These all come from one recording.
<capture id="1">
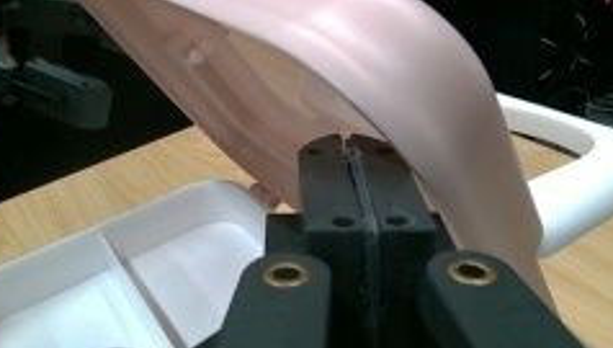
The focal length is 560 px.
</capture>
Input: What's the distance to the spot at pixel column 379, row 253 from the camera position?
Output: Approx. 78mm.
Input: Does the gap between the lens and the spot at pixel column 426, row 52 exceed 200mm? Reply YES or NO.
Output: NO.
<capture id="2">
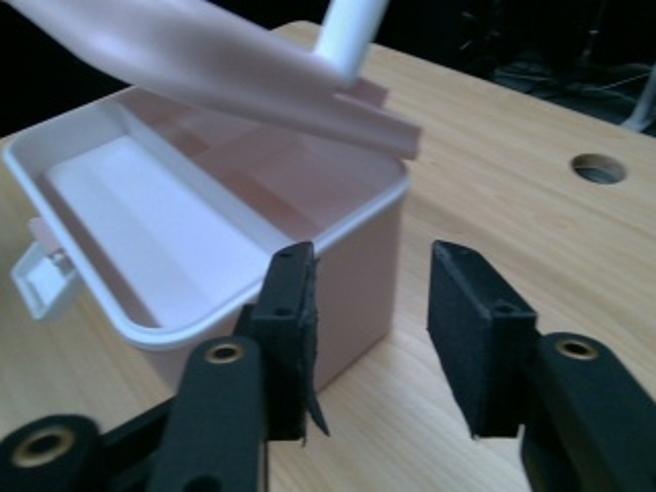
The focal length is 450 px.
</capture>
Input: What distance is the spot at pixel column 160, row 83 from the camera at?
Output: Approx. 124mm.
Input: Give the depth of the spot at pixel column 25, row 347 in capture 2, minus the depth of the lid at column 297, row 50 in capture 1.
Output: 247mm.
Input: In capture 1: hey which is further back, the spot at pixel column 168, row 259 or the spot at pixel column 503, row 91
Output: The spot at pixel column 503, row 91.
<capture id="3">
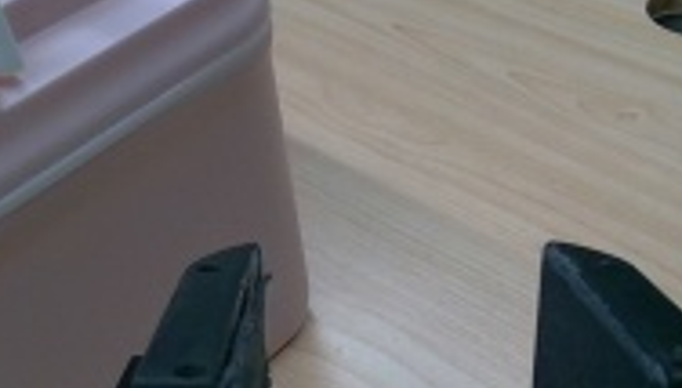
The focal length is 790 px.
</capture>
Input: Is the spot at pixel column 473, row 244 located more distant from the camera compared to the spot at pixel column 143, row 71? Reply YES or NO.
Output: YES.
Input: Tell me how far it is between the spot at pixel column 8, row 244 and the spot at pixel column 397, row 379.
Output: Approx. 151mm.
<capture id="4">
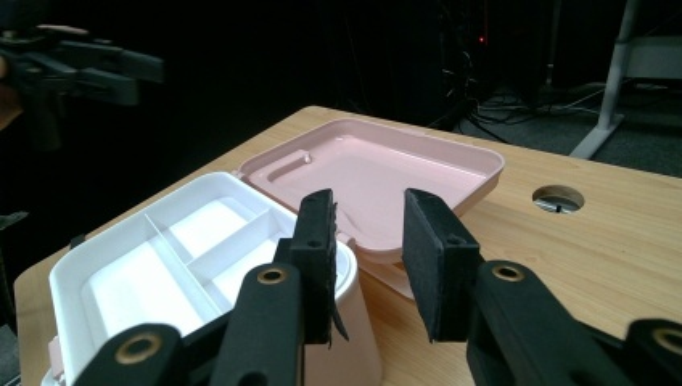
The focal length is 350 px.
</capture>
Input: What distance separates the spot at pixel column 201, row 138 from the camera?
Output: Approx. 1303mm.
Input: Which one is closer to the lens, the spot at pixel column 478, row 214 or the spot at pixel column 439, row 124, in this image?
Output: The spot at pixel column 478, row 214.
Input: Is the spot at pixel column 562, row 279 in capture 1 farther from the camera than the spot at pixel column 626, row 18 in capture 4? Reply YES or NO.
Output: NO.
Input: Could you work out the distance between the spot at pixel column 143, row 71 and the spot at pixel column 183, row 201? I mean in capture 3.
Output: Approx. 39mm.
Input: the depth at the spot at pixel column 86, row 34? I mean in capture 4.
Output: Approx. 354mm.
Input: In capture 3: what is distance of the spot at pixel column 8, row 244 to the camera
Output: Approx. 171mm.
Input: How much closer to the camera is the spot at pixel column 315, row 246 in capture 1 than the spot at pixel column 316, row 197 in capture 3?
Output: 269mm.
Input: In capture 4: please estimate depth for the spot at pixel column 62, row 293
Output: Approx. 248mm.
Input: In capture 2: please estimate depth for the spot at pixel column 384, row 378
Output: Approx. 292mm.
